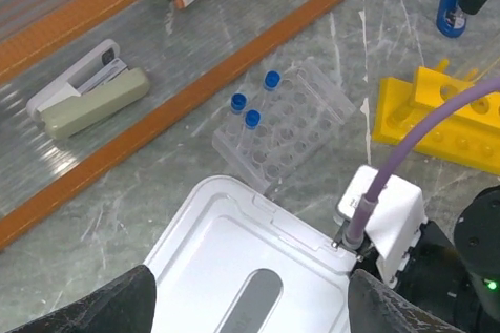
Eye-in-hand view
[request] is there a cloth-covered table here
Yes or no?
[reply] no
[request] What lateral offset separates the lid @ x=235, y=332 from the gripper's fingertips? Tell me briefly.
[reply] Approximately 27 mm left.
